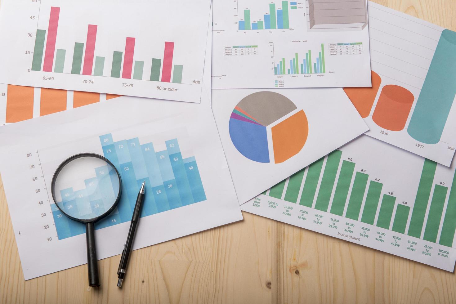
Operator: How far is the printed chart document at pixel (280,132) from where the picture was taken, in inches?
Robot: 22.0 inches from the camera.
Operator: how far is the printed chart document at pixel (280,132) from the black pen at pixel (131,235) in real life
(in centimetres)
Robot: 23.8 centimetres
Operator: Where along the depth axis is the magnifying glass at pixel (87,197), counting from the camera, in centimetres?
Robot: Close to 52.7 centimetres.
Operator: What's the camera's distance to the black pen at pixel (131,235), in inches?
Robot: The black pen at pixel (131,235) sits about 20.9 inches away.
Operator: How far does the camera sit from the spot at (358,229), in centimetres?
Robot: I'd say 55.5 centimetres.
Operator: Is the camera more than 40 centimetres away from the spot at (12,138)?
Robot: yes
